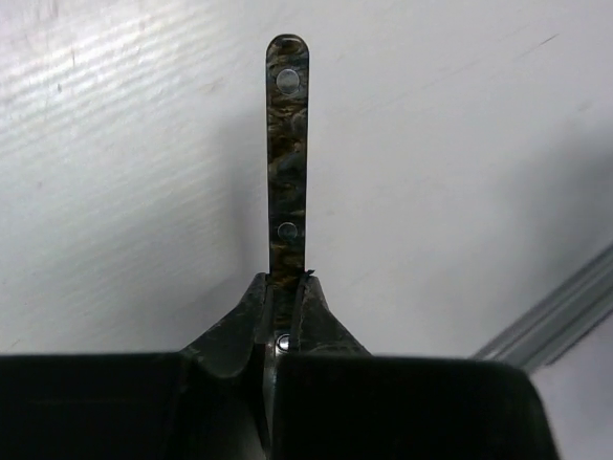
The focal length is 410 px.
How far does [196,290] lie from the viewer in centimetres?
18.4

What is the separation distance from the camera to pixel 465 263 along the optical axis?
0.247 metres

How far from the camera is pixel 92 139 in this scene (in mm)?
158

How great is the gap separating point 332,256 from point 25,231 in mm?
133

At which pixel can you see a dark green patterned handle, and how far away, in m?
(289, 151), 0.121 m

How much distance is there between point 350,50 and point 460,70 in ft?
0.223

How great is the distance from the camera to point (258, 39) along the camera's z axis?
0.582 feet

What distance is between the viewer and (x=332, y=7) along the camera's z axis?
18.8 centimetres

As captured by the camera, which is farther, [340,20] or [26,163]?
[340,20]

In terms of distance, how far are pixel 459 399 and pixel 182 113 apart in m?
0.164

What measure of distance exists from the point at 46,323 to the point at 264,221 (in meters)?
0.099

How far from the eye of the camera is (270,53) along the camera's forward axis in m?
0.111

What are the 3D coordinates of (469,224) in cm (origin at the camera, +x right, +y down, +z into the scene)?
(9.7, -0.3, 24.3)

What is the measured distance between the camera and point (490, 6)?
0.733 feet

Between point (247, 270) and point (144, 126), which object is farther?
point (247, 270)

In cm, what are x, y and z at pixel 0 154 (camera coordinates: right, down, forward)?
(-11.1, -2.7, 14.7)

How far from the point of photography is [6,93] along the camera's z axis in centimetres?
14.5

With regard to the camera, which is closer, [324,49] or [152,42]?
[152,42]
